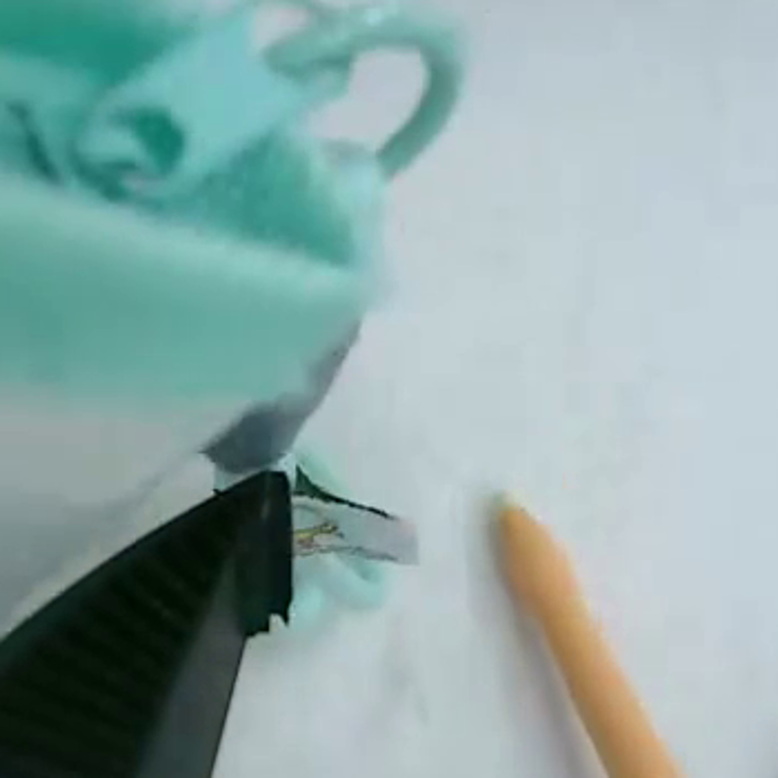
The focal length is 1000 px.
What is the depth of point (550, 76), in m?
0.277
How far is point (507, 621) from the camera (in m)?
0.208
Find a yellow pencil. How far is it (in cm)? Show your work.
Location: (594, 692)
Endpoints: (571, 703), (625, 676)
Size in the image = √((625 − 571)² + (703 − 676)²) = 60 px
Physical size ≈ 1.2 cm
Depth = focal length × physical size ÷ size in the image = 1000 × 1.2 ÷ 60 = 20.0 cm
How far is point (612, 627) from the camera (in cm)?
21.2
